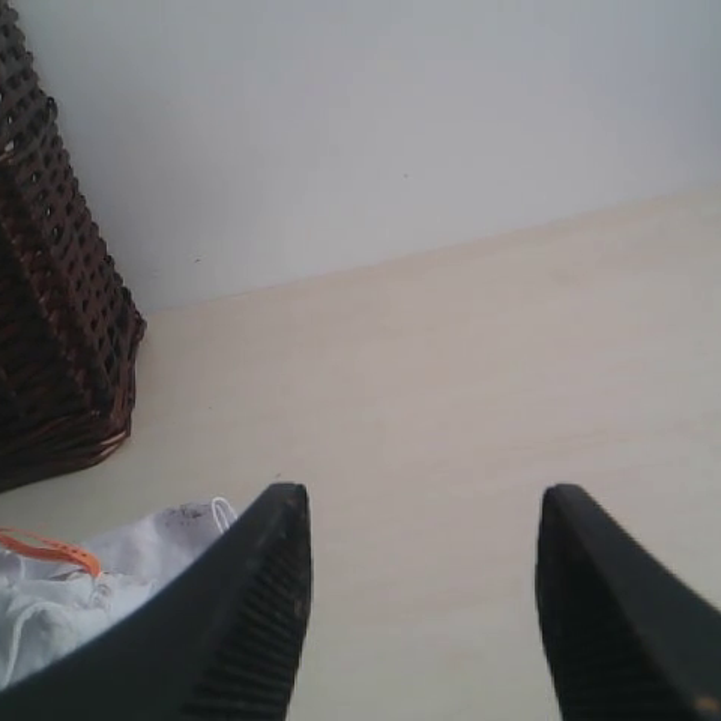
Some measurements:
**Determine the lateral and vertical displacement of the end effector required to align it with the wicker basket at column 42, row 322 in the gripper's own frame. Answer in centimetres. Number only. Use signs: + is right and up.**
[-23.8, -8.5]

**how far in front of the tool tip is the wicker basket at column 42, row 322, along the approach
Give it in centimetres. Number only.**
34.8

